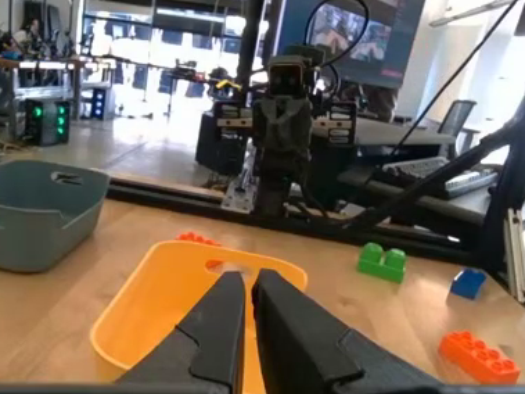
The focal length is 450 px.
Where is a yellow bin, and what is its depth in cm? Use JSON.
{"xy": [171, 280], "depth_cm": 43.6}
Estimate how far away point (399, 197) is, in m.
0.729
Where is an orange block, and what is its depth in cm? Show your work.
Pixel: (485, 364)
Edges: (469, 375), (488, 347)
Apparent size = √((488 − 469)² + (375 − 347)²) = 34 px
Physical size ≈ 3.5 cm
Distance = focal length × physical size / apparent size = 450 × 3.5 / 34 = 46.3 cm
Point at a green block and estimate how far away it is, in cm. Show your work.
Pixel: (384, 267)
Edges: (360, 255), (405, 268)
Apparent size = √((405 − 360)² + (268 − 255)²) = 47 px
Physical size ≈ 6.3 cm
Distance = focal length × physical size / apparent size = 450 × 6.3 / 47 = 60.3 cm
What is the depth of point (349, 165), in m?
0.997
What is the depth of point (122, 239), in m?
0.629
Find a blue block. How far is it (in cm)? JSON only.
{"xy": [470, 280], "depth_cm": 62.4}
